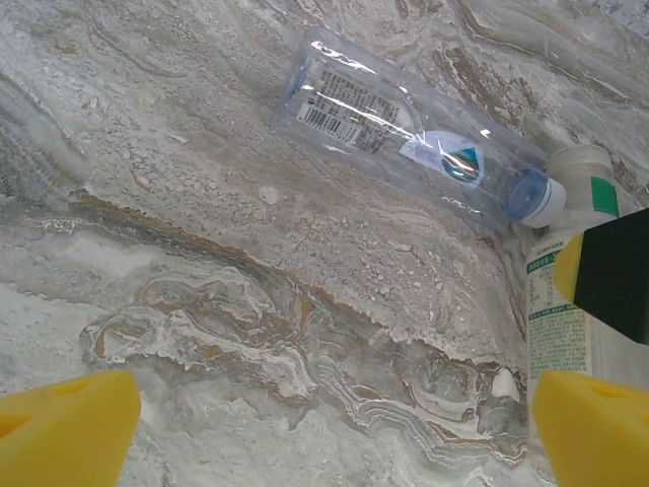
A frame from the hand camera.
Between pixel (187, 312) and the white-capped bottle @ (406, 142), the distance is 5.3 inches.
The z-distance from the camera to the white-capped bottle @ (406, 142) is 7.9 inches.
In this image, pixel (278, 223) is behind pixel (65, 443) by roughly 5.5 inches.
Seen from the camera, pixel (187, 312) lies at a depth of 7.1 inches.
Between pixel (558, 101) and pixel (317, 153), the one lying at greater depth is pixel (558, 101).
